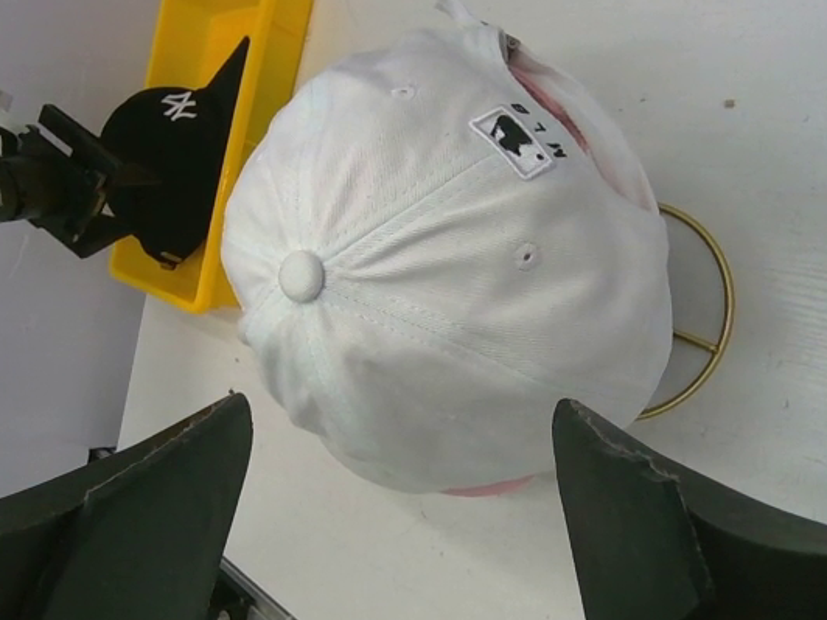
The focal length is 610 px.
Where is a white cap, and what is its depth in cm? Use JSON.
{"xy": [448, 269], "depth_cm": 19.6}
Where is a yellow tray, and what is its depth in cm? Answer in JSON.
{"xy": [213, 6], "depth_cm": 75.3}
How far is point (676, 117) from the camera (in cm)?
38.4
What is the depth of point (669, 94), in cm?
38.9
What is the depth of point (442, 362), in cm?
20.1
